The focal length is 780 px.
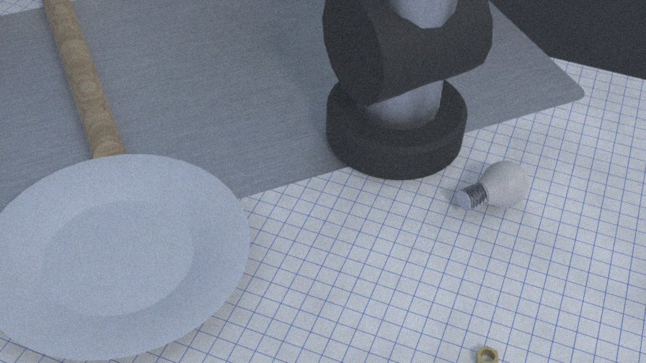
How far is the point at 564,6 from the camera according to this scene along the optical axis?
3.417 feet

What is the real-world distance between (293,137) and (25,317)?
0.25m

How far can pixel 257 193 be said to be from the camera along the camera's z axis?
593 millimetres

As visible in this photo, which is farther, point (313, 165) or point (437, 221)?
point (313, 165)

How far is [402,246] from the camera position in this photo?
55.9cm

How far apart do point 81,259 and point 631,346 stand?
37.1 centimetres

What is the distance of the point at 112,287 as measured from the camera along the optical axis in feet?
1.71

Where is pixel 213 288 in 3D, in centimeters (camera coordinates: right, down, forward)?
(-7.2, 7.0, 51.3)

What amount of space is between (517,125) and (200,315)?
1.044 ft

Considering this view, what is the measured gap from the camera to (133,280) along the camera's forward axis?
0.53m

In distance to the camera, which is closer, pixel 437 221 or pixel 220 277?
pixel 220 277

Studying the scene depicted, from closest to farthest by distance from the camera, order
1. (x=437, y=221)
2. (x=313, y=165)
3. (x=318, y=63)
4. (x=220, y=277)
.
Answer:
(x=220, y=277) → (x=437, y=221) → (x=313, y=165) → (x=318, y=63)

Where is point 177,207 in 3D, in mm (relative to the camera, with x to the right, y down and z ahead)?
(-107, 19, 572)

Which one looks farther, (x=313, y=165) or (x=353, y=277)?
(x=313, y=165)

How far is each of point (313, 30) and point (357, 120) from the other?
179 mm

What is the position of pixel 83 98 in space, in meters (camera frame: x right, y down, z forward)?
(-0.193, -0.067, 0.630)

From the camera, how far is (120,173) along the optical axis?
1.927 feet

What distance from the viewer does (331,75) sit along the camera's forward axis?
0.70 meters

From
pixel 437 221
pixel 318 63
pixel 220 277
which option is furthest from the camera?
pixel 318 63

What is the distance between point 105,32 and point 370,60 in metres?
0.32

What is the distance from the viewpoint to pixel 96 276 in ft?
1.73

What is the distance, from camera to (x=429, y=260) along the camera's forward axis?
550 mm

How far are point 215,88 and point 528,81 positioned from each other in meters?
0.28
